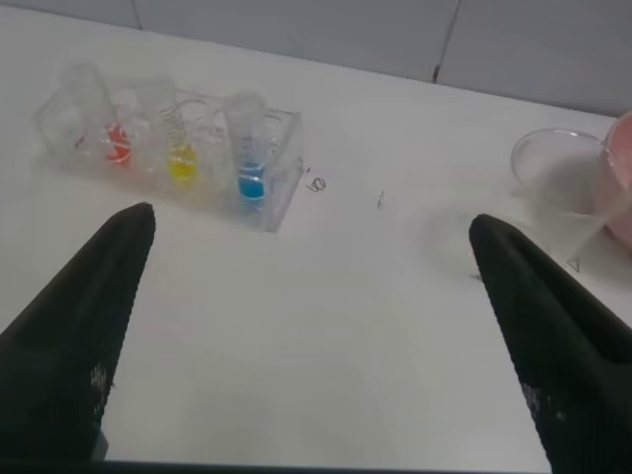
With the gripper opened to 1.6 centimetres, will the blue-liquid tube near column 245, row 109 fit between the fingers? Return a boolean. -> False
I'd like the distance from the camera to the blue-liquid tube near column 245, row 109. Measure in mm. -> 319 millimetres.
